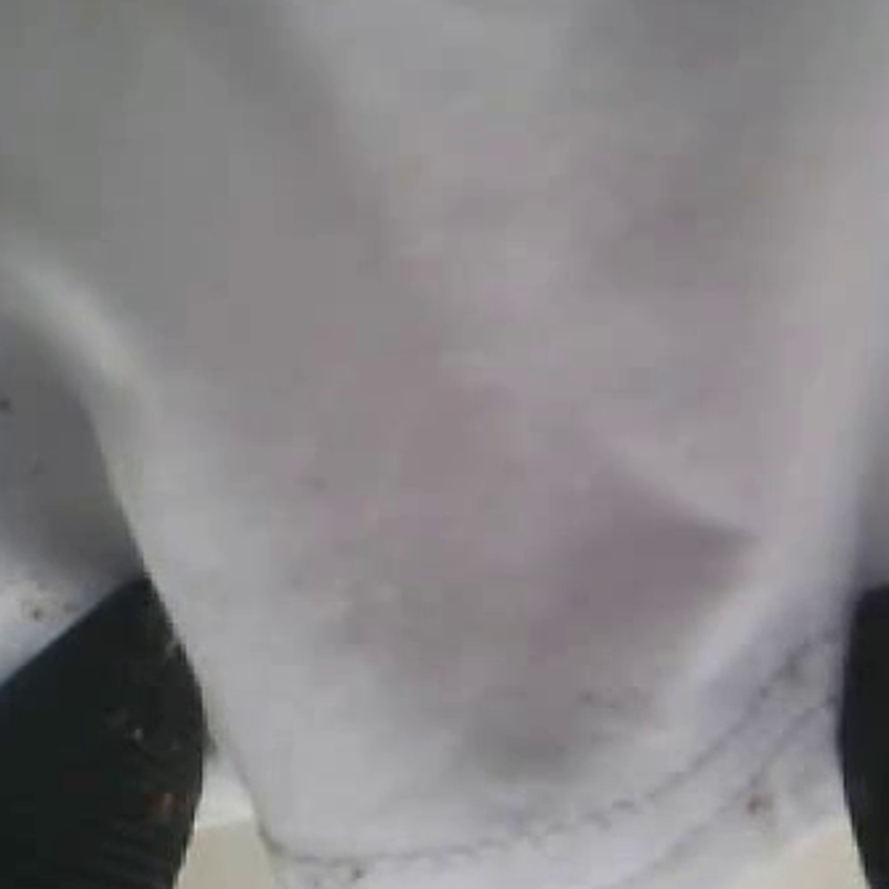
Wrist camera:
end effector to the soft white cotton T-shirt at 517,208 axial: 1.3 cm
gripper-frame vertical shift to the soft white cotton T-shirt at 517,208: 4.0 cm up
